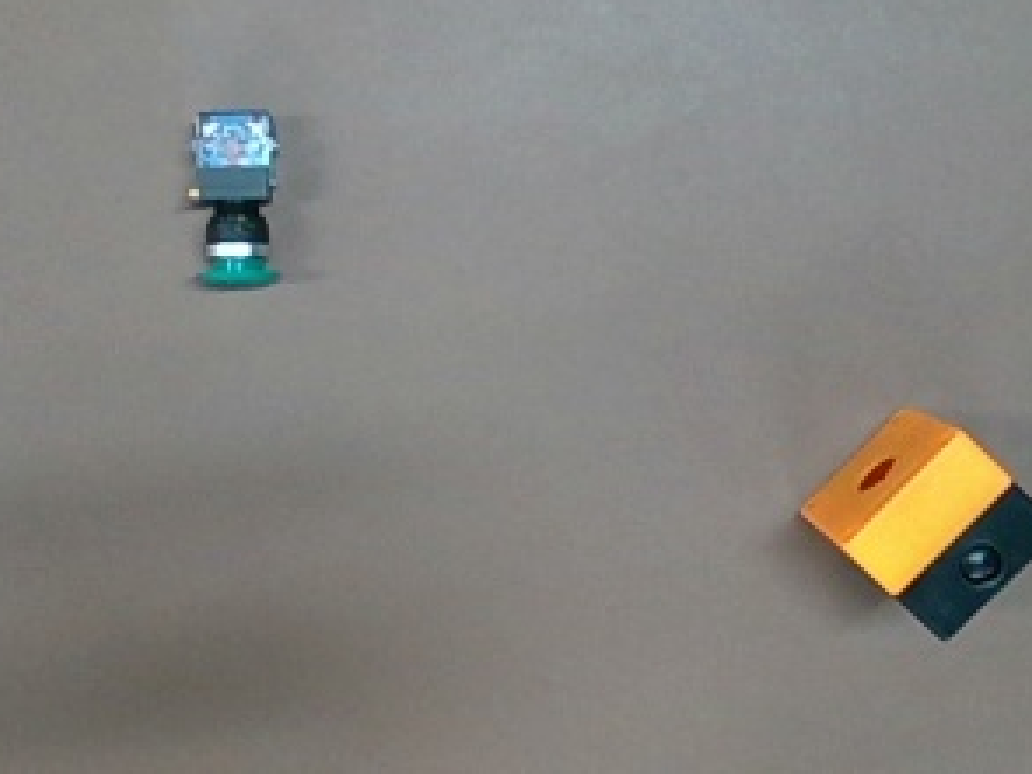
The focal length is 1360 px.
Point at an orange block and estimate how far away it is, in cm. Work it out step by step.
Pixel: (921, 481)
Edges: (847, 556), (968, 434)
Size in pixels = √((968 − 847)² + (556 − 434)²) = 172 px
Real size ≈ 7.3 cm
Distance from the camera = focal length × real size ÷ size in pixels = 1360 × 7.3 ÷ 172 = 57.7 cm
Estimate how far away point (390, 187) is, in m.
0.641
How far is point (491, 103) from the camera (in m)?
0.633
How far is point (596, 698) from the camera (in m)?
0.682
